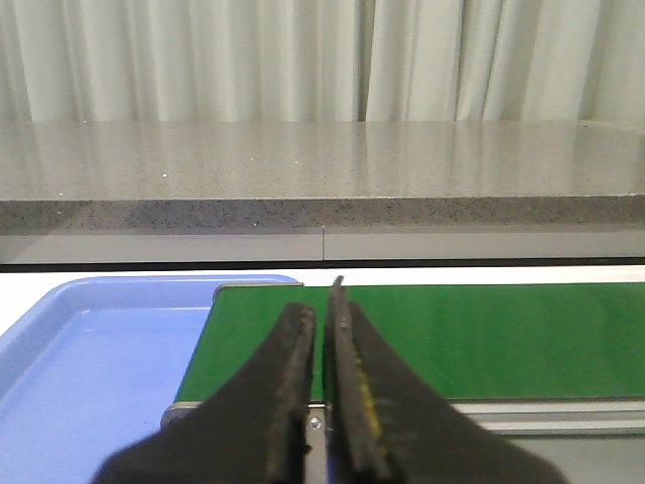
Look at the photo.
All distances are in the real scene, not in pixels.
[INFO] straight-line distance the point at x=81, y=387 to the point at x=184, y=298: 5.6 in
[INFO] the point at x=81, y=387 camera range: 16.1 in
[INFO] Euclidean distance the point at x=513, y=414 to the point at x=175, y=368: 10.9 in
